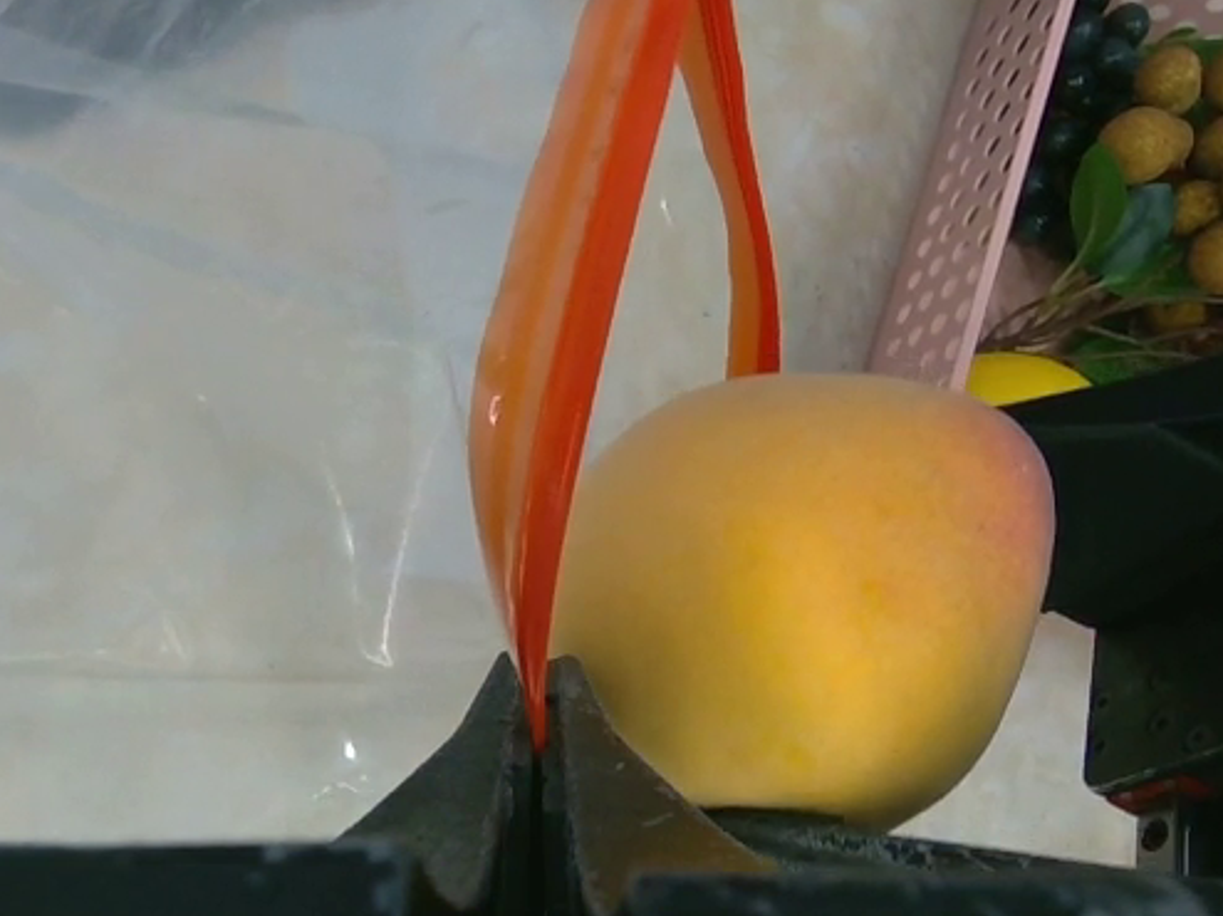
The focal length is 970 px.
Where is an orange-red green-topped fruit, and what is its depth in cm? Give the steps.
Location: (803, 580)
Endpoints: (768, 804), (834, 376)
Apparent span = √((834 − 768)² + (804 − 376)²) = 433 px
Actual span ≈ 6.5 cm
Distance = focal length × actual span ÷ apparent span = 970 × 6.5 ÷ 433 = 14.6 cm
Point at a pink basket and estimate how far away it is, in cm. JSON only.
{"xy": [961, 276], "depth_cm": 34.5}
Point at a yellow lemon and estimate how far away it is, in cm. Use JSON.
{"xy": [1006, 380], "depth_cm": 33.4}
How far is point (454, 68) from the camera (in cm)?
37.4
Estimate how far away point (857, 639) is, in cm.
13.2
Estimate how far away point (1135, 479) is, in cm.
16.7
